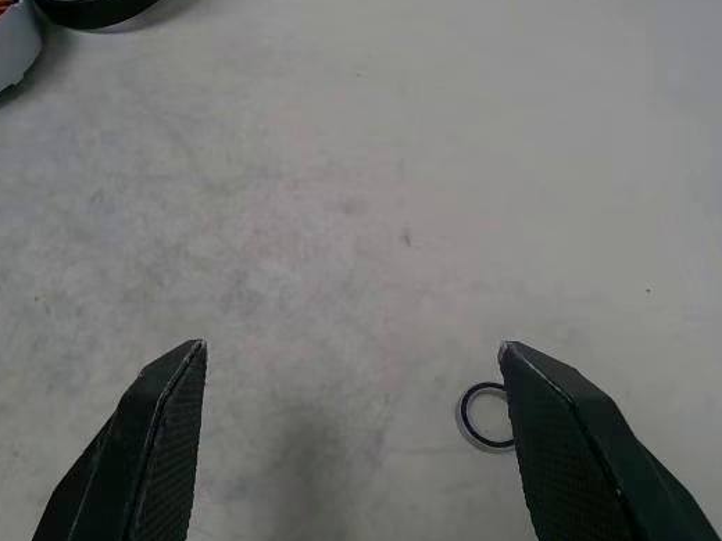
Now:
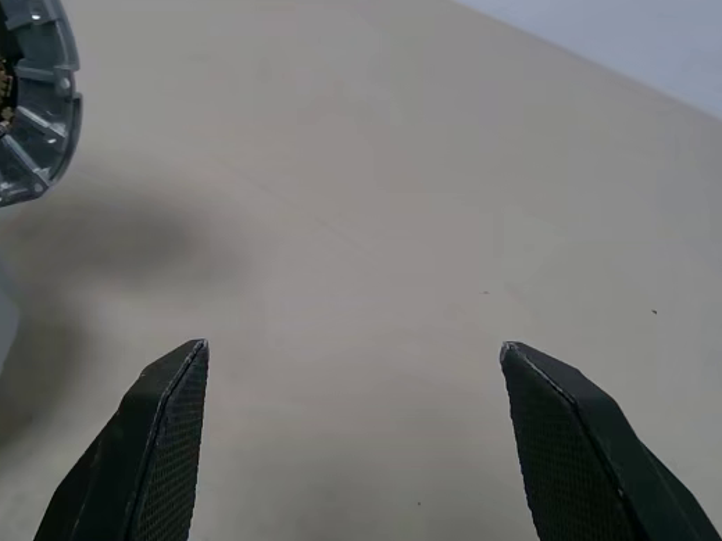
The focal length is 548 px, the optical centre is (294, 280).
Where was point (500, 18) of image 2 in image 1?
out of view
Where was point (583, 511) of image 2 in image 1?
on the gripper
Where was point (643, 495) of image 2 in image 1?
on the gripper
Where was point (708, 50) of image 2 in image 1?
out of view
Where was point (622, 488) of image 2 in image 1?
on the gripper
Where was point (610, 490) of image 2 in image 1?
on the gripper
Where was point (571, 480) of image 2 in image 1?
on the gripper
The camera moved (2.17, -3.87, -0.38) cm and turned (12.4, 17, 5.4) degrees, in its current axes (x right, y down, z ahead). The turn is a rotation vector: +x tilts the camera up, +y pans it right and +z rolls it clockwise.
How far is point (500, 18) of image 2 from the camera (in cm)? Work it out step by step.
In image 1: out of view, so can't triangulate
Depth by eye ≈ 49.4 cm
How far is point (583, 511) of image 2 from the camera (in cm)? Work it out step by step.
In image 1: it moves with the camera, so can't triangulate
Depth by eye ≈ 7.3 cm
